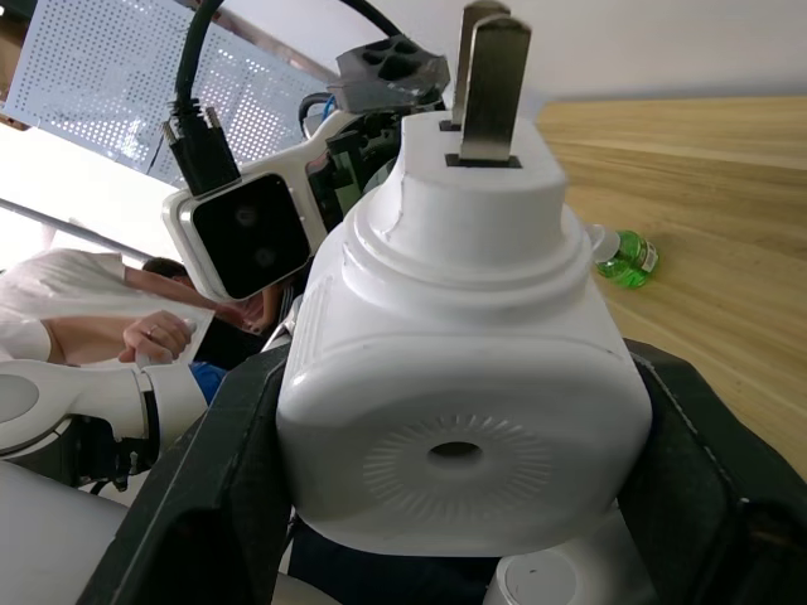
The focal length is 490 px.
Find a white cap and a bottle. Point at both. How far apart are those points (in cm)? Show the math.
White cap: pixel (603, 238), depth ≈ 42.0 cm
Bottle: pixel (626, 259), depth ≈ 43.3 cm
Difference across the image ≈ 3.0 cm
Depth difference = 43.3 − 42.0 = 1.3 cm
Distance = √(difference across the image² + depth difference²) = √(3.0² + 1.3²) = 3.3 cm
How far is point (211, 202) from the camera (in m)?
0.181
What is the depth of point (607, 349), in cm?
6.7
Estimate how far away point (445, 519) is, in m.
0.086
